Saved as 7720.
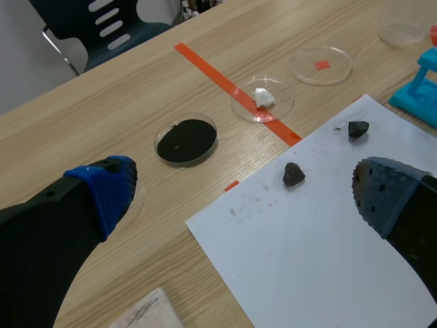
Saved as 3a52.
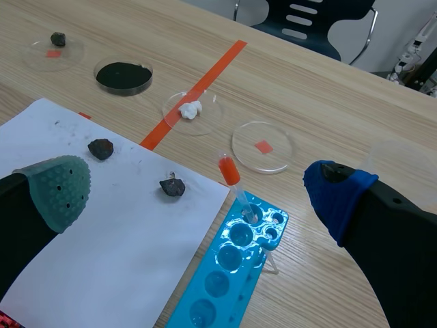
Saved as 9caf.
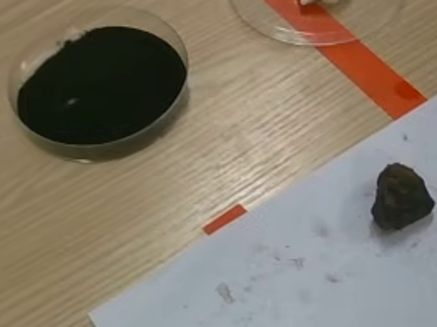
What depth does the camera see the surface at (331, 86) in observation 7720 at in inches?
15 inches.

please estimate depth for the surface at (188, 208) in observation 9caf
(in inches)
11 inches.

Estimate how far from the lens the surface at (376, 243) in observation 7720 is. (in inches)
10 inches.

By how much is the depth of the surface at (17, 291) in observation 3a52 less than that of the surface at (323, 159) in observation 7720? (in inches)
3 inches.

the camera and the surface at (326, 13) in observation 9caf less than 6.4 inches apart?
Nope.

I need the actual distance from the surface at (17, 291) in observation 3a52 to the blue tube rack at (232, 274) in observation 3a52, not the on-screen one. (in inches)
8 inches.

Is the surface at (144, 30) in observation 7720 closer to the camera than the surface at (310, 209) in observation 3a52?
Nope.

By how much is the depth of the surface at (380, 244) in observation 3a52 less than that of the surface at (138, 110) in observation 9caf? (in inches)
9 inches.

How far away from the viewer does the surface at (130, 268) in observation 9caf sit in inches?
11 inches.

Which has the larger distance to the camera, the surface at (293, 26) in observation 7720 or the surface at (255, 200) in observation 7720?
The surface at (293, 26) in observation 7720.

